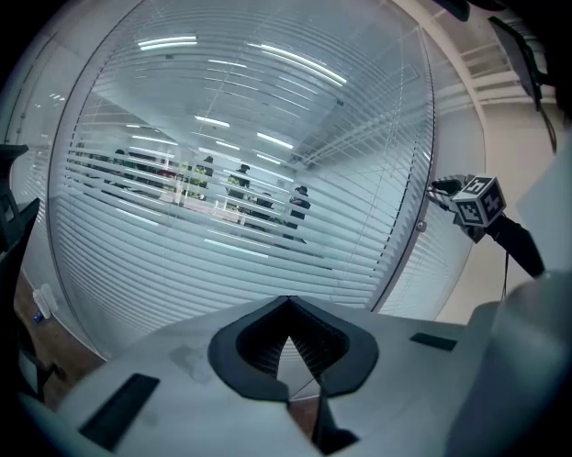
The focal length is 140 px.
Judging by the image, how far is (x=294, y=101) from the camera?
0.623 feet

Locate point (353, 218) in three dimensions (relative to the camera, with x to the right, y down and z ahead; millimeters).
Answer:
(134, -19, 261)

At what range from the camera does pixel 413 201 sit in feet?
0.964

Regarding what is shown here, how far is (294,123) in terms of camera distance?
203 mm

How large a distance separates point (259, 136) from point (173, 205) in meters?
0.181

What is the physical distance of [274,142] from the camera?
207 mm

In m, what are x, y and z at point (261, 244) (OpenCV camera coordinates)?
(-0.044, 0.028, 0.242)

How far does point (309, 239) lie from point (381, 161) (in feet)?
0.785

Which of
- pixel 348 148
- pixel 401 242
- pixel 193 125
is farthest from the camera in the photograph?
pixel 401 242

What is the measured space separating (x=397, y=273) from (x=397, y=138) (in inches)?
14.32

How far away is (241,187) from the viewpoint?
211 mm

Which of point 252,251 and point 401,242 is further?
point 401,242

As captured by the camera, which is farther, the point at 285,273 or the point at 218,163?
the point at 285,273

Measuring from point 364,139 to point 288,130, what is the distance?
0.546ft

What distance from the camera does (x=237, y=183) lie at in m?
0.214

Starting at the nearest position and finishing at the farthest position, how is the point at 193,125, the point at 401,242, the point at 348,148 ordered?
the point at 193,125 < the point at 348,148 < the point at 401,242

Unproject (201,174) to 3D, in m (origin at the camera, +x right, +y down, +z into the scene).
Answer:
(-0.134, -0.085, 0.192)

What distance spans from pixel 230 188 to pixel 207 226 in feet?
0.243

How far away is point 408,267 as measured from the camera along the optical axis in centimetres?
34.4

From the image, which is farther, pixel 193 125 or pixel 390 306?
pixel 390 306

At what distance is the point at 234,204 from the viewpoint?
0.215 m

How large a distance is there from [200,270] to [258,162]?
0.216 meters

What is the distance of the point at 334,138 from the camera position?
0.228 m
